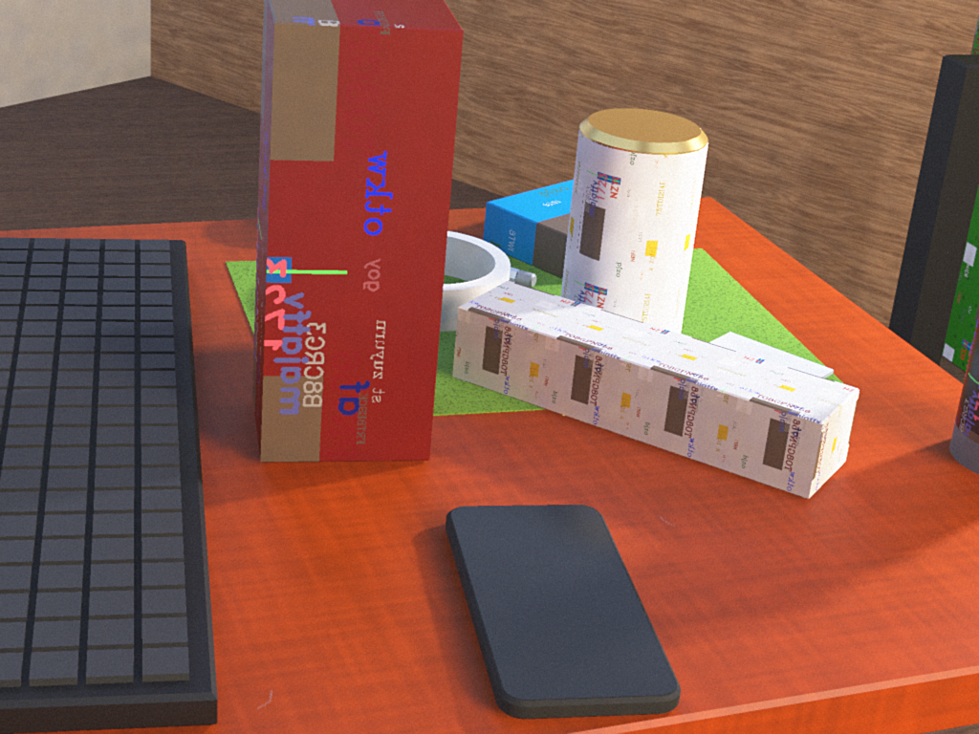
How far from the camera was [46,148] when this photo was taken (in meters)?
3.90

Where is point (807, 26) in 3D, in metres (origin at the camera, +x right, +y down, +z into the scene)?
(0.609, -0.653, 3.286)

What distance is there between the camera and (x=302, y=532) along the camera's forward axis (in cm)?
72.2

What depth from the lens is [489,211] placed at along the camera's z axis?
1.03 metres

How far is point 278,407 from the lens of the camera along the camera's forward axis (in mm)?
761

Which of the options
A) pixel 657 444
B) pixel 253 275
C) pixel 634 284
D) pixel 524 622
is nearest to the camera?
pixel 524 622

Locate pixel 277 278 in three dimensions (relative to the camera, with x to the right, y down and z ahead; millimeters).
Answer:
(-91, -38, 735)

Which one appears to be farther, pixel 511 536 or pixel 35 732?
pixel 511 536

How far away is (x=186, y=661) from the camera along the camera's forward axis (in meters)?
0.60

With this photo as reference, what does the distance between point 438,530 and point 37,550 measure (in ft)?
0.55

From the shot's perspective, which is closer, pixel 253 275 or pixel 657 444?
pixel 657 444

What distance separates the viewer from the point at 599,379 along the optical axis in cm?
82.3

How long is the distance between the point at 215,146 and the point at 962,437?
335.1 cm

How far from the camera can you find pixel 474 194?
3.87 meters

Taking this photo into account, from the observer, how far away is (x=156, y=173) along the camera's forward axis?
3814 millimetres

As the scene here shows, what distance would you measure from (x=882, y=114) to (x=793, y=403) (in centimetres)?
257.9

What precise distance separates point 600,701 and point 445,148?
0.801ft
